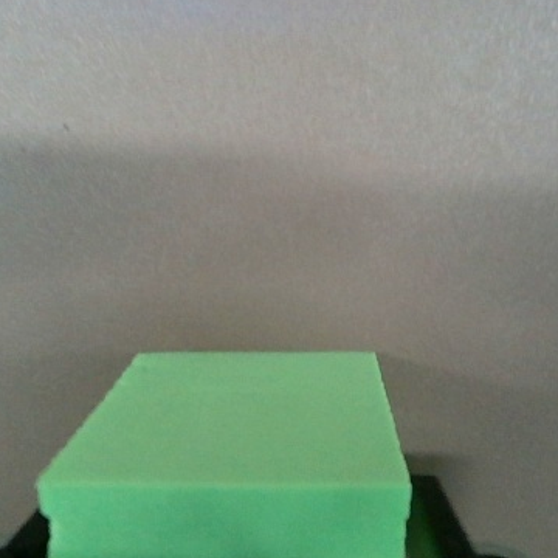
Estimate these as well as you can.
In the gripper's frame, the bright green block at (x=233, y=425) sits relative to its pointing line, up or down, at 0.04m up.
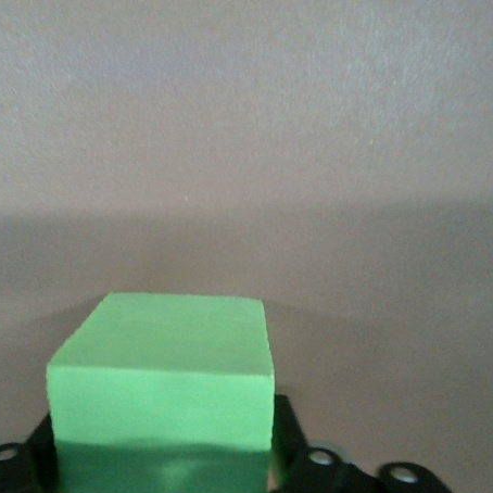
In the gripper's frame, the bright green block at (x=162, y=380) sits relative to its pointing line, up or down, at 0.04m up.
